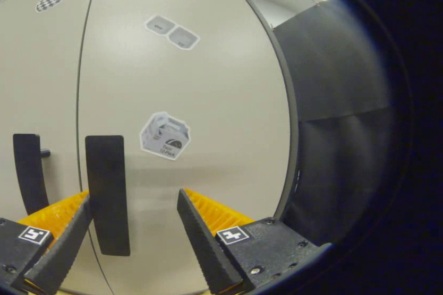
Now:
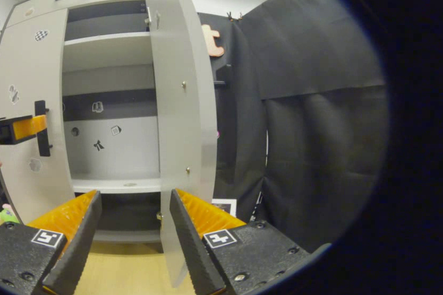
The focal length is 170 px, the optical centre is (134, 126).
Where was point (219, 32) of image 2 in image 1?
hidden
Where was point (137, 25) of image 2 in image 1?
hidden
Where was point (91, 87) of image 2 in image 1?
hidden
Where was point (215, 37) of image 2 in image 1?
hidden
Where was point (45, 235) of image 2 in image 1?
on the gripper
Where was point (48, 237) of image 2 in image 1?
on the gripper
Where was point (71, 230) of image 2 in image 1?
on the gripper
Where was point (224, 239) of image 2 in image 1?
on the gripper
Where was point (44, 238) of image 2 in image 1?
on the gripper
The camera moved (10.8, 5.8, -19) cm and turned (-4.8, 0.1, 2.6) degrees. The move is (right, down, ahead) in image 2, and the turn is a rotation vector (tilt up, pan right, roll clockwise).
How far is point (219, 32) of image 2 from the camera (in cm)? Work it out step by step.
Match in image 1: hidden, so can't triangulate
Depth by eye ≈ 78.3 cm
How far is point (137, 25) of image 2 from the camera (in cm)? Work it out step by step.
Match in image 1: hidden, so can't triangulate
Depth by eye ≈ 48.7 cm
